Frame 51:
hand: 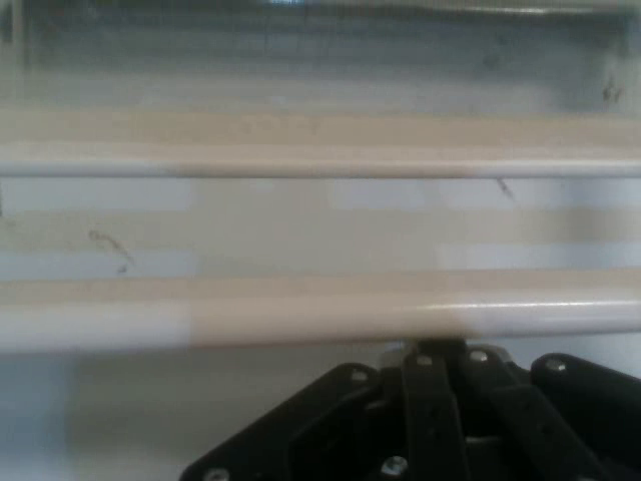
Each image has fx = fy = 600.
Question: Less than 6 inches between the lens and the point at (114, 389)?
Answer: No.

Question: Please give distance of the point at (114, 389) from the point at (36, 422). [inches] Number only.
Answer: 1.4

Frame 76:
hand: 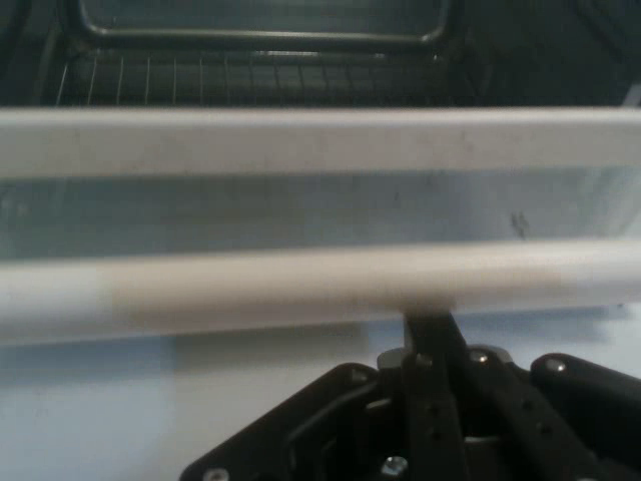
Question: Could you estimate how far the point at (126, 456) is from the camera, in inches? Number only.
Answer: 14.4

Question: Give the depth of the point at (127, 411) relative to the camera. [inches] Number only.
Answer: 15.0

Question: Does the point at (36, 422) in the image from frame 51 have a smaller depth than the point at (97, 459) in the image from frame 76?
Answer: Yes.

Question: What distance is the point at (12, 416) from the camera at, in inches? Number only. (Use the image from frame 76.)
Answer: 14.9

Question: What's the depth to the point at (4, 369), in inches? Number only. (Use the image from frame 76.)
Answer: 15.6

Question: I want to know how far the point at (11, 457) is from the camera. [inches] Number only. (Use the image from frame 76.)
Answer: 14.3

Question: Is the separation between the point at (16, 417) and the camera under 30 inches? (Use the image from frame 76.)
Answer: Yes.

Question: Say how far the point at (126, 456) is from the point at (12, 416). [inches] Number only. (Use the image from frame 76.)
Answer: 3.1

